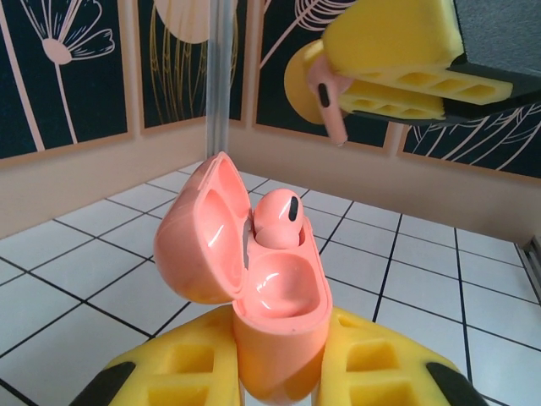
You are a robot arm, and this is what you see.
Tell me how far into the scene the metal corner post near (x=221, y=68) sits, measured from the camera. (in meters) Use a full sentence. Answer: The estimated depth of the metal corner post near (x=221, y=68) from the camera is 0.795 meters.
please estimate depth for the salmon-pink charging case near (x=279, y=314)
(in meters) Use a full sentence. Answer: The salmon-pink charging case near (x=279, y=314) sits 0.073 meters from the camera.
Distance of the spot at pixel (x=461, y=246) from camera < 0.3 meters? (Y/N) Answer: N
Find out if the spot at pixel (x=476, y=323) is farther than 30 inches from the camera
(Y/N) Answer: N
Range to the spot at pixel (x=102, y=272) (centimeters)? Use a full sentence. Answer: The camera sees the spot at pixel (x=102, y=272) at a depth of 42.4 centimeters.
